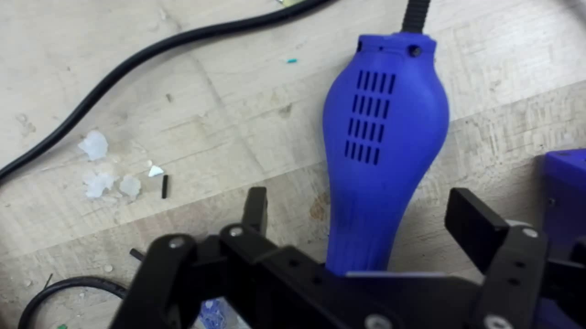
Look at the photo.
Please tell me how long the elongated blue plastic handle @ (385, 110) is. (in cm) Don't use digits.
Ten centimetres.
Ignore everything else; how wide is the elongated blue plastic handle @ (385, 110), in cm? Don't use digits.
Five centimetres.
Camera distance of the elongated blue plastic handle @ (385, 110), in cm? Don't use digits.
Fourteen centimetres.
